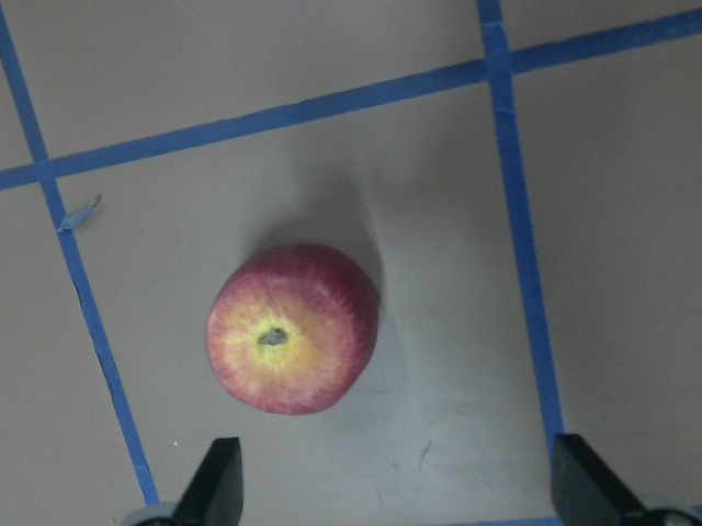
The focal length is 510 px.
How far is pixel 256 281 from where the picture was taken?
7.99 inches

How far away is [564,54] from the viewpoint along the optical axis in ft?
0.722

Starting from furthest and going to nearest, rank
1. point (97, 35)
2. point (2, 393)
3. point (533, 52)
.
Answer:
1. point (2, 393)
2. point (97, 35)
3. point (533, 52)

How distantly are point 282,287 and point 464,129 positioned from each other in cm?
11.1

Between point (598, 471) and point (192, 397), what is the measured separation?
222 mm

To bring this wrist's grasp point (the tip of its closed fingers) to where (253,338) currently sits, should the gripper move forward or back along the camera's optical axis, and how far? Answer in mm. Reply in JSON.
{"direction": "forward", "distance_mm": 45}

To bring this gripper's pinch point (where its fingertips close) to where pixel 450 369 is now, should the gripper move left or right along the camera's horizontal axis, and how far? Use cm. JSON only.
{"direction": "right", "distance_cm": 3.7}

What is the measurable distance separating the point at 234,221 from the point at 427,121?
107 millimetres

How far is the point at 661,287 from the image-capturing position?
0.239 meters

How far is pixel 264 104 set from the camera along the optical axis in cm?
24.1

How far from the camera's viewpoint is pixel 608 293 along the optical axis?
24.3cm

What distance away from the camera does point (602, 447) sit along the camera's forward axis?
261 mm

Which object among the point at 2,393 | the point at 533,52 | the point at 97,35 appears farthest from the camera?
the point at 2,393

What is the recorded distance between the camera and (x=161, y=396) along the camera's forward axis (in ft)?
0.941

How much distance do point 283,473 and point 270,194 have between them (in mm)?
159

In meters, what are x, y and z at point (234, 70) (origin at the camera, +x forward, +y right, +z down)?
(0.239, -0.056, -0.092)

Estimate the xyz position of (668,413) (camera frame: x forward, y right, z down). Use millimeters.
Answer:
(252, 157, 74)

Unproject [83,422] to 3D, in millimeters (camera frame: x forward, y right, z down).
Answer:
(297, -158, 92)

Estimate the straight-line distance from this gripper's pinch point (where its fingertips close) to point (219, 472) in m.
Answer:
0.057

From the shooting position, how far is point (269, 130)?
0.801 ft

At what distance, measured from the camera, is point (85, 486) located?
1.008ft

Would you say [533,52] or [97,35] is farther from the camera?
[97,35]

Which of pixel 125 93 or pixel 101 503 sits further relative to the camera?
pixel 101 503

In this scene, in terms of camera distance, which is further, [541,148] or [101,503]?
[101,503]

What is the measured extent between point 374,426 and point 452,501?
0.199 ft

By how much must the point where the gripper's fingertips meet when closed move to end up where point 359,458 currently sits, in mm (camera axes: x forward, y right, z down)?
(121, -10, 49)
